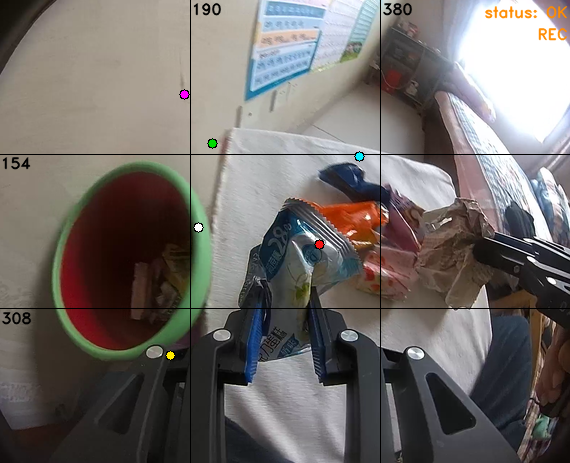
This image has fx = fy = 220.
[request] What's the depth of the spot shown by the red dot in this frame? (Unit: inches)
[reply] 4.3
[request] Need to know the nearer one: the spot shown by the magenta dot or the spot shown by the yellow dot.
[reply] spot shown by the yellow dot
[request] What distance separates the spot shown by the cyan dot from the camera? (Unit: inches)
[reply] 15.4
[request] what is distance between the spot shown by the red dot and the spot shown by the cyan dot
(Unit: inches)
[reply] 13.5
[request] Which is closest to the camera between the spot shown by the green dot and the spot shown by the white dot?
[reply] spot shown by the white dot
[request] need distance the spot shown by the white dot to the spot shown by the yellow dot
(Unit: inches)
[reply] 6.4
